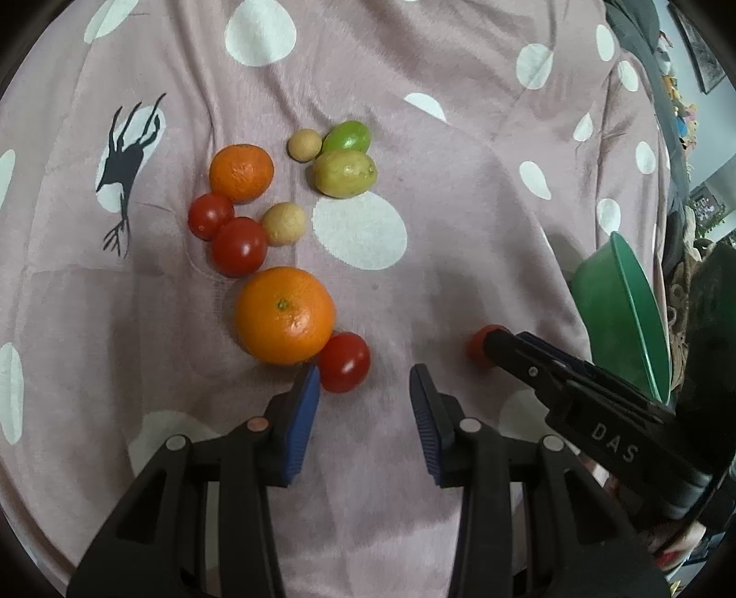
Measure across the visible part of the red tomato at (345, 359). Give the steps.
Actual size: about 2.9 cm
Opposite edges: (323, 389), (362, 338)
Size in pixels = sqrt((362 - 323)^2 + (389 - 338)^2) = 64 px
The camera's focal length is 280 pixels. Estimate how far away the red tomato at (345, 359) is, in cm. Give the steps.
Depth = focal length * actual size / size in pixels = 280 * 2.9 / 64 = 12.7 cm
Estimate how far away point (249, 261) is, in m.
0.130
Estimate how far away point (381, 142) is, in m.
0.205
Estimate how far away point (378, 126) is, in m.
0.197
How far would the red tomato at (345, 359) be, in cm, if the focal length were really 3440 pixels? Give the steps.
Depth = focal length * actual size / size in pixels = 3440 * 2.9 / 64 = 155.9 cm
